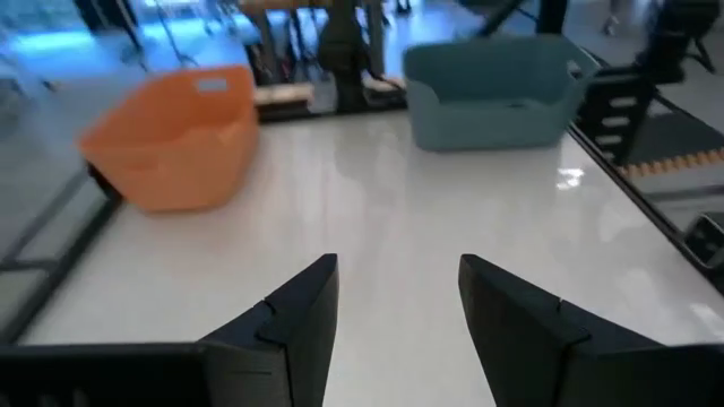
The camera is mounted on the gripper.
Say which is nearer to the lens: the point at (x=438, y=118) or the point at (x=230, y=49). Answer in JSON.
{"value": "point at (x=438, y=118)"}
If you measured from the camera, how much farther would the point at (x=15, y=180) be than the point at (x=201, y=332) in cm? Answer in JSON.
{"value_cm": 195.8}
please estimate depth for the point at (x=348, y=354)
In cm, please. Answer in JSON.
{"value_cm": 35.4}
